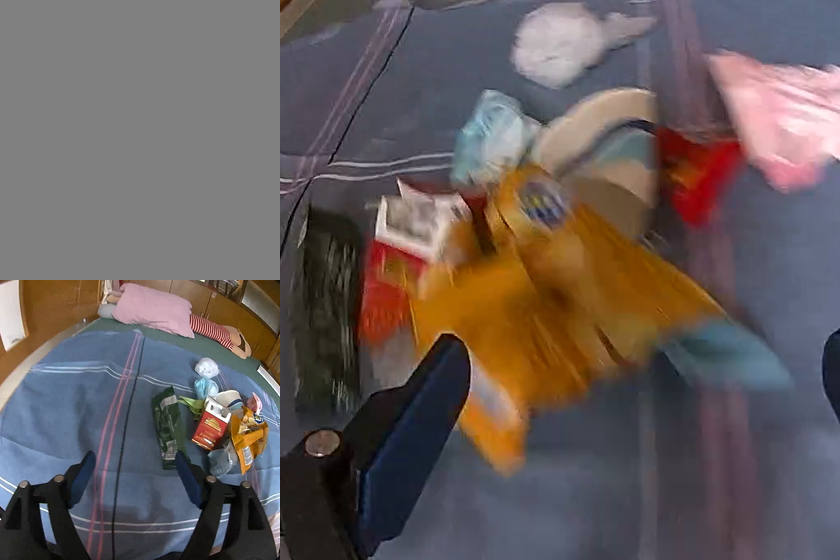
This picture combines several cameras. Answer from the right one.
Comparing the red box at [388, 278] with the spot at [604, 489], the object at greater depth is the red box at [388, 278].
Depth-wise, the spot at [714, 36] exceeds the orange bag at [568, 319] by 8.1 in.
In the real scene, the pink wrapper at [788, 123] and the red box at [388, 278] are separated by 9.8 in, point to point.
